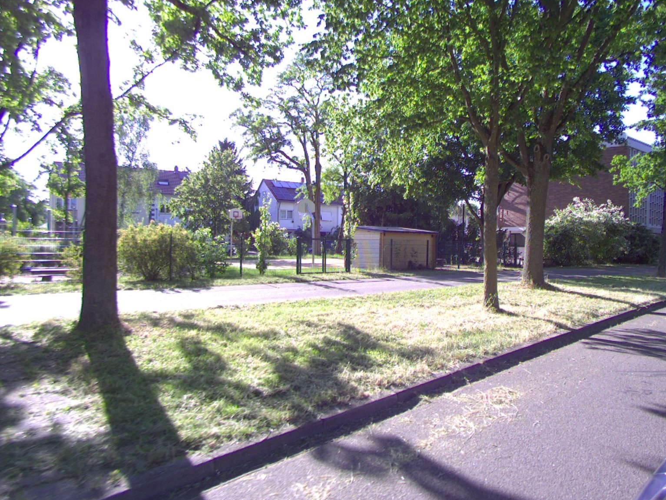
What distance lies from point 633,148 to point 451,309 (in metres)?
37.2

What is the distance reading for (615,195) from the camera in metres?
36.7

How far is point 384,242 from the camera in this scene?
20.7 m

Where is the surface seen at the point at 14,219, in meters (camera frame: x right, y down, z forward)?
(-18.66, -1.69, 25.32)

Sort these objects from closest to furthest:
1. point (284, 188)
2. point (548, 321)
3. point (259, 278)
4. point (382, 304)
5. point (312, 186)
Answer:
point (548, 321) → point (382, 304) → point (259, 278) → point (312, 186) → point (284, 188)

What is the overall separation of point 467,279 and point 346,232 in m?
6.05

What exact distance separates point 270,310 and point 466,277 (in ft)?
36.5

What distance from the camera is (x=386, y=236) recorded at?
68.6 feet

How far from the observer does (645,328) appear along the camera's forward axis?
8.27m

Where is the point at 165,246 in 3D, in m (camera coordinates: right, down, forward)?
(-5.68, -0.11, 14.64)

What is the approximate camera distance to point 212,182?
36685 mm

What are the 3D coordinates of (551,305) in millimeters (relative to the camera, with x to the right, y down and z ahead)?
(4843, 1185, 9583)

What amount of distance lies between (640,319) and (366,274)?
9.52 m

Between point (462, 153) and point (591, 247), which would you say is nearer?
point (462, 153)

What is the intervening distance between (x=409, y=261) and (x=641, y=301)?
34.7ft

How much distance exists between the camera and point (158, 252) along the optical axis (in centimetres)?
1504

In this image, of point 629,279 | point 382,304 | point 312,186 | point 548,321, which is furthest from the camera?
point 312,186

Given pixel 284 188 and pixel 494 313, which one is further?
pixel 284 188

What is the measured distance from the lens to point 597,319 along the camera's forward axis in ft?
28.4

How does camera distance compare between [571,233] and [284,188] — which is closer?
[571,233]

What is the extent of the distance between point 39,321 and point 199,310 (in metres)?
2.55

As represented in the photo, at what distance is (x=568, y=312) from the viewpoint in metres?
8.86

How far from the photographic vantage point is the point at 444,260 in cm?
2683
